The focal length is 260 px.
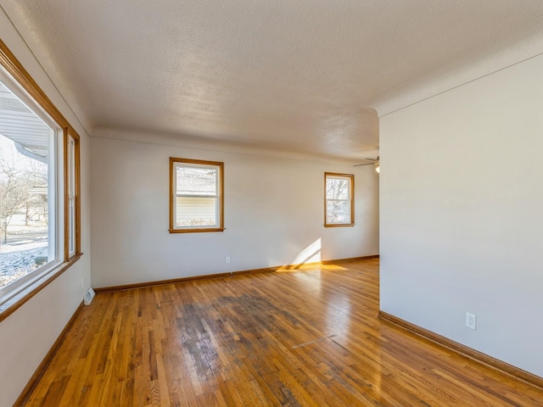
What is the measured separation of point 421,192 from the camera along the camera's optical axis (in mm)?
2695

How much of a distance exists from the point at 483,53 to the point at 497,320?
84.5 inches

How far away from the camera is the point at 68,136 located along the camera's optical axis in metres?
2.72

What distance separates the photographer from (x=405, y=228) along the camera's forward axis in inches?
112

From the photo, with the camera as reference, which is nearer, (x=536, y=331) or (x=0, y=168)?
(x=0, y=168)

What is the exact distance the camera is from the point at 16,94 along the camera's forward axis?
5.81 feet

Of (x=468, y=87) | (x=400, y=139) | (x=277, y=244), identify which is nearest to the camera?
(x=468, y=87)

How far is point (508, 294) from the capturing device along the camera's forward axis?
2039 mm

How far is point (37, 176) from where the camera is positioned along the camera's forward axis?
7.27 ft

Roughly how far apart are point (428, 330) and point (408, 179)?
156cm

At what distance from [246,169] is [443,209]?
3.55 meters

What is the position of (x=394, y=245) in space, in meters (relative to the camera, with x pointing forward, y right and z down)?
(2.97, 1.42, 0.49)

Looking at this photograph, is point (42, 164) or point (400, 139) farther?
point (400, 139)

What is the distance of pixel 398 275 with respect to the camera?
291 cm

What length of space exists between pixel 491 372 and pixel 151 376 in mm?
2667

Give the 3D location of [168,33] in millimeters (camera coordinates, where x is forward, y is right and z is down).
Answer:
(1806, -728, -1201)

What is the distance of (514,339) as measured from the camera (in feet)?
6.54

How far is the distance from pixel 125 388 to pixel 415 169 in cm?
323

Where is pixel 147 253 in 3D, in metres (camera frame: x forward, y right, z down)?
(4.29, -2.09, 0.83)

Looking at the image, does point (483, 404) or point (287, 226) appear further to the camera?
point (287, 226)

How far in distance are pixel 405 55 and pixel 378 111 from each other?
1.08 meters

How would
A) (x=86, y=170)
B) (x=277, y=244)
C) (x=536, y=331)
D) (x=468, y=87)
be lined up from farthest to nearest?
(x=277, y=244) > (x=86, y=170) > (x=468, y=87) > (x=536, y=331)

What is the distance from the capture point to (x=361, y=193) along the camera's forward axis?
6680 mm
